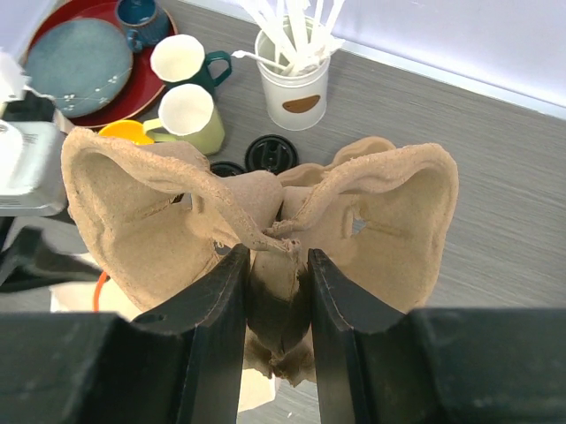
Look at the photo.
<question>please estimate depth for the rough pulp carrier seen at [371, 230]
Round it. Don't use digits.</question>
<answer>Eighteen centimetres.</answer>
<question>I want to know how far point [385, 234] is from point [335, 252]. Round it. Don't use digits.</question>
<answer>Three centimetres.</answer>
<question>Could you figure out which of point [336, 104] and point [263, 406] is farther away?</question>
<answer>Point [336, 104].</answer>
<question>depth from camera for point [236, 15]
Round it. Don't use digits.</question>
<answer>Sixty-eight centimetres.</answer>
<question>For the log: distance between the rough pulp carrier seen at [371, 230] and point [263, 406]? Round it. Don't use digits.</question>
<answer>Forty-four centimetres.</answer>
